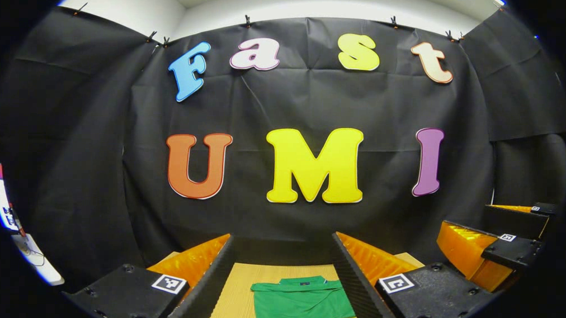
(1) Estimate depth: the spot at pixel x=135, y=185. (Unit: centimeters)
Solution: 60.6 centimeters
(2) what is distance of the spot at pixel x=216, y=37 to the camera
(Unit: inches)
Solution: 24.3 inches
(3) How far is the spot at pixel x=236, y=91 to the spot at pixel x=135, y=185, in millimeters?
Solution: 656 millimeters
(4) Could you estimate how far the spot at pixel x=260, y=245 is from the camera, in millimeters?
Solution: 597 millimeters
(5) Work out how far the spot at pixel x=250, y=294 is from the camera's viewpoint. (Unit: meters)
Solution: 0.406 meters
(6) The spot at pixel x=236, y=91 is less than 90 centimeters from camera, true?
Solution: yes
